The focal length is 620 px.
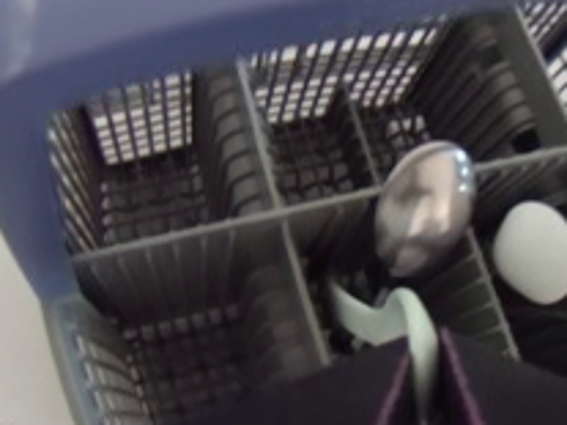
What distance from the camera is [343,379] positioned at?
7.8 centimetres

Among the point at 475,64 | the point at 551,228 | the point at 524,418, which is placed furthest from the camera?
the point at 475,64

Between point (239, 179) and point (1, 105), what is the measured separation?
0.12m

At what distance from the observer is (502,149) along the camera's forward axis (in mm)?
216

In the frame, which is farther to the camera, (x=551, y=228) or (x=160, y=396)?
(x=160, y=396)

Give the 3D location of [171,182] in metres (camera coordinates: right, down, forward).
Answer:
(-0.051, -0.013, 0.276)

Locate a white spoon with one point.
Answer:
(538, 250)

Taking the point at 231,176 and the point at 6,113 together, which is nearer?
the point at 6,113

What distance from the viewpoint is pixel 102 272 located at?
0.15 metres

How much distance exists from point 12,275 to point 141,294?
101 millimetres

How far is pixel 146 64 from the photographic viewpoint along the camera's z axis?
6.5cm

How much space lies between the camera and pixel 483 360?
0.267ft

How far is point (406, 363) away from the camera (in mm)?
87

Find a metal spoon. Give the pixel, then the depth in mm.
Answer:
[428,207], 158 mm

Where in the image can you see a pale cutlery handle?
[423,330]

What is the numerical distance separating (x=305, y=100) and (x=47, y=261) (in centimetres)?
16.0

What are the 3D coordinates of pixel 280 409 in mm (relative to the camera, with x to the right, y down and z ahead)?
(-1, 21, 66)

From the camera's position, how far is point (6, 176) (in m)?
0.08

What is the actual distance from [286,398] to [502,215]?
151 millimetres

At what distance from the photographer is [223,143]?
19.3 cm
